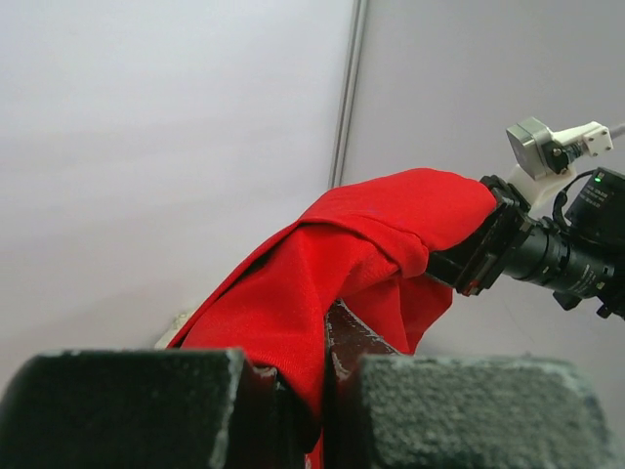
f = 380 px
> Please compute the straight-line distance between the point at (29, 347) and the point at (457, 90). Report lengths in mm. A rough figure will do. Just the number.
924
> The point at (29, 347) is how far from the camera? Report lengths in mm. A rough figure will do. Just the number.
619
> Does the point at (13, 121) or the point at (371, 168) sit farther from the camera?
point at (371, 168)
